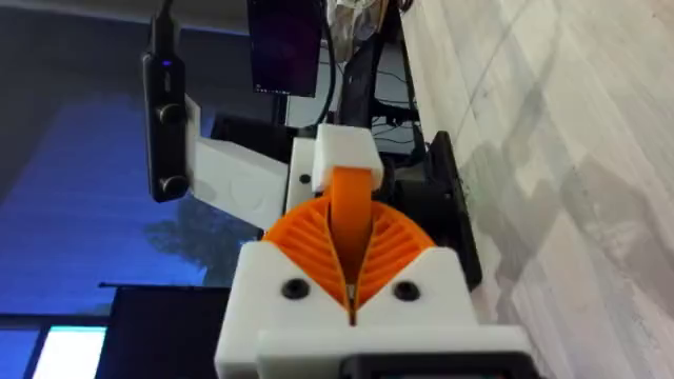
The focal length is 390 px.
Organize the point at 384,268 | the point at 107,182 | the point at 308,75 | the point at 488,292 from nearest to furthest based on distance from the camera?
the point at 384,268 → the point at 488,292 → the point at 308,75 → the point at 107,182

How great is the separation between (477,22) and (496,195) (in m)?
0.202

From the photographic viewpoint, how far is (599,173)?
0.804 feet

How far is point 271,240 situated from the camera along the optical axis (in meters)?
0.164

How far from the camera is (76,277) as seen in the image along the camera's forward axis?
7.428ft

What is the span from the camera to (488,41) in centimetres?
40.3

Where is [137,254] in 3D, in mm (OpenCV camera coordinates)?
(-1271, 437, 2392)

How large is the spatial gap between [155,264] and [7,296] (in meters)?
0.760

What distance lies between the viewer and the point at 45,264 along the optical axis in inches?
88.88

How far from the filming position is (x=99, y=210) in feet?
8.058

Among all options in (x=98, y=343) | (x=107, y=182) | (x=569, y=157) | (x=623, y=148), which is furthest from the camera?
(x=107, y=182)

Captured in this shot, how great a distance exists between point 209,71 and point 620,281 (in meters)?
3.228

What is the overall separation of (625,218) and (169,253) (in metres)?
2.578

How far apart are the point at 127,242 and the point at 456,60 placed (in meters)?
2.486

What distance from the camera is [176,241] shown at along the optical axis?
2.473 meters

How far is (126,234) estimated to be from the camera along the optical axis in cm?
242.8

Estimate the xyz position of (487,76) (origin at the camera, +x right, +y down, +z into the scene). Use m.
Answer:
(0.150, -0.112, 0.400)

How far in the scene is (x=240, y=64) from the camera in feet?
10.320

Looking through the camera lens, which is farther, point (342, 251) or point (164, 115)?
point (164, 115)

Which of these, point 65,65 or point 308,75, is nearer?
point 308,75

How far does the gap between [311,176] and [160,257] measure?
2.462 metres

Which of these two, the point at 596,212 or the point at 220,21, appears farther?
the point at 220,21

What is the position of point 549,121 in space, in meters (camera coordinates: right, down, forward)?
(0.160, -0.048, 0.298)
